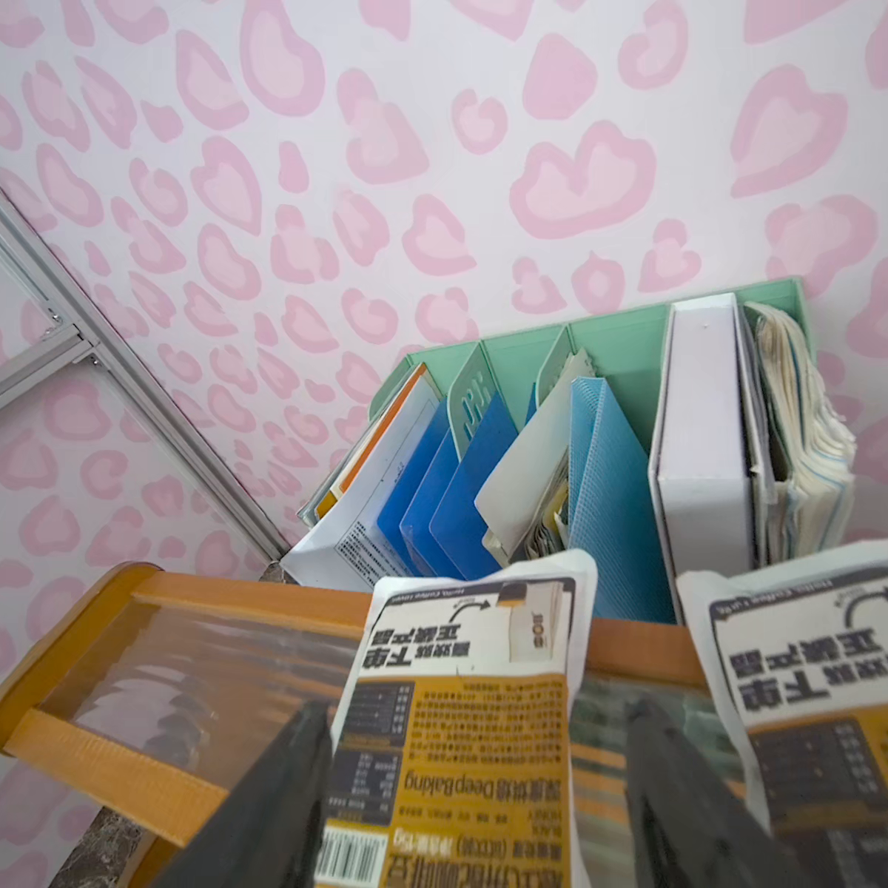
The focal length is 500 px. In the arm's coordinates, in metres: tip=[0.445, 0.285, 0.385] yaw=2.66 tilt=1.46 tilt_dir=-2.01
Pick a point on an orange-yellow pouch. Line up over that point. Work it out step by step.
Orange-yellow pouch: at (462, 731)
Going straight down, the gripper lands at: (560, 854)
Offset right in the picture ≈ -0.026 m
Offset up in the picture ≈ 0.032 m
Picture right, in the arm's axes = (cos(yaw), sin(yaw)) = (cos(2.66), sin(2.66)) = (-0.886, 0.463)
Picture up, in the arm's axes = (-sin(yaw), cos(yaw)) = (-0.463, -0.886)
Move = offset right × picture right + offset up × picture up = -0.026 × (-0.886, 0.463) + 0.032 × (-0.463, -0.886) = (0.008, -0.040) m
New position = tip + move = (0.445, 0.285) + (0.008, -0.040) = (0.453, 0.245) m
Distance to move = √(0.008² + (-0.040)²) = 0.041 m
Lined up already (within 0.02 m)? 0.041 ≥ 0.02, so no
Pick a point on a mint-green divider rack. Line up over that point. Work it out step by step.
Mint-green divider rack: at (615, 330)
Going straight down, the gripper lands at: (560, 854)
Offset right in the picture ≈ 0.084 m
Offset up in the picture ≈ 0.328 m
Picture right, in the arm's axes = (cos(yaw), sin(yaw)) = (cos(2.66), sin(2.66)) = (-0.886, 0.463)
Picture up, in the arm's axes = (-sin(yaw), cos(yaw)) = (-0.463, -0.886)
Move = offset right × picture right + offset up × picture up = 0.084 × (-0.886, 0.463) + 0.328 × (-0.463, -0.886) = (-0.226, -0.252) m
New position = tip + move = (0.445, 0.285) + (-0.226, -0.252) = (0.219, 0.033) m
Distance to move = √((-0.226)² + (-0.252)²) = 0.338 m
Lined up already (within 0.02 m)? 0.338 ≥ 0.02, so no
